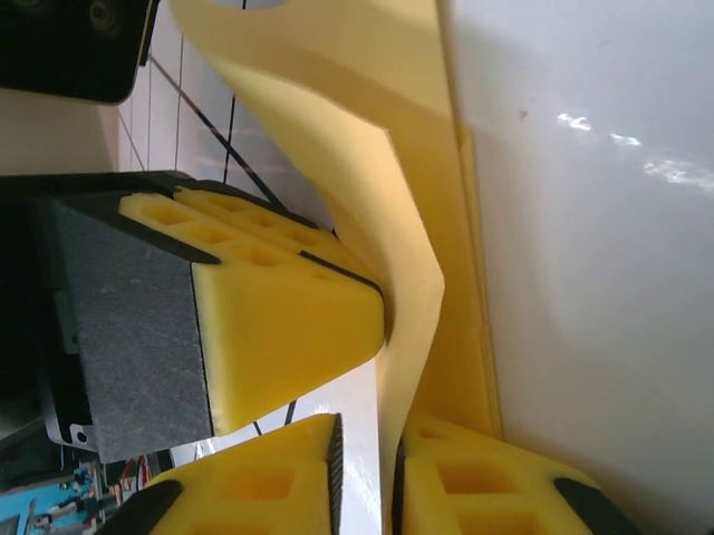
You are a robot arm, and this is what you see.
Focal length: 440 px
| viewer distance to point (260, 476) | 7 centimeters. |
| point (107, 448) depth | 10 centimeters. |
| estimated depth of point (264, 256) | 9 centimeters. |
| point (548, 33) or point (138, 51) farther away | Point (138, 51). |
| dist point (264, 256) to point (107, 448) | 6 centimeters. |
| depth of point (40, 406) | 11 centimeters. |
| camera range to point (355, 465) | 13 centimeters. |
